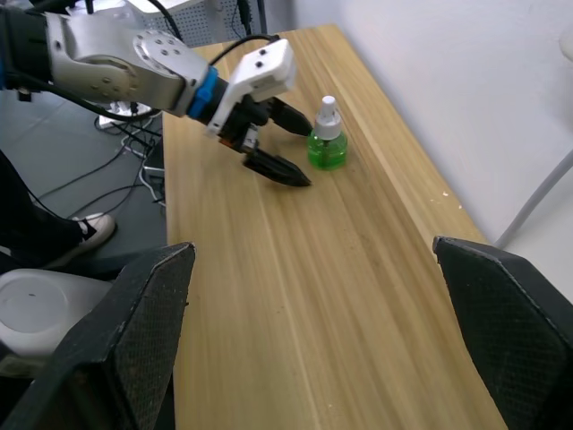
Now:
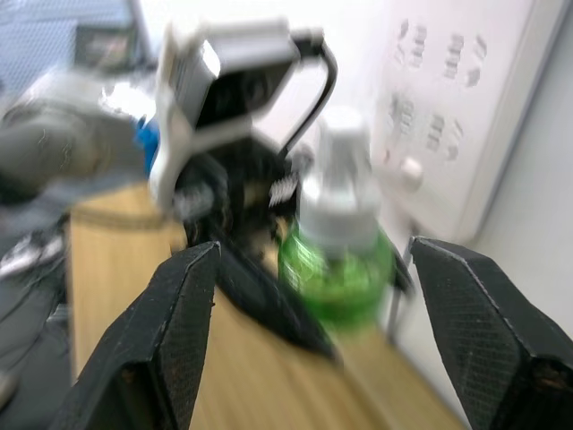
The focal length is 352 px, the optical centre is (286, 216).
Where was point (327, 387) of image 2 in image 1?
[411, 288]
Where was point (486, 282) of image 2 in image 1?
on the gripper
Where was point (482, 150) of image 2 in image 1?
out of view
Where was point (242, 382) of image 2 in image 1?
[322, 263]
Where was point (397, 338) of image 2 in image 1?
hidden
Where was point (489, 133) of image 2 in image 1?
out of view
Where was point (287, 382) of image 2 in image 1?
[369, 275]
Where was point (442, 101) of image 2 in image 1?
out of view
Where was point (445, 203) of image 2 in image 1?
out of view
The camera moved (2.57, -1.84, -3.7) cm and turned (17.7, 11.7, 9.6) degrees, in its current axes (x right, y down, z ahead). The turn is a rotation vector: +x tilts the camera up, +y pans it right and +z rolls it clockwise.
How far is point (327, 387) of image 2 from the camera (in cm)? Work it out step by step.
In image 1: (411, 288)
Lens distortion: small
Without the rotation = (411, 288) rotated by (-17.7, -11.7, -9.6) degrees = (363, 387)
Shift in x = 363 - 327 = 36 px
Pixels from centre = 363 - 286 = 77 px
Depth = (focal length * move right - pixels from centre * move ahead) / shift = (352 * 2.57 - 77 * (-3.7)) / 36 = (904.64 - (-284.9)) / 36 = 1189.54 / 36 = 33.0 cm
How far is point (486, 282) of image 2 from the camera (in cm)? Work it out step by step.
In image 1: it moves with the camera, so can't triangulate
Depth by eye ~ 7.1 cm
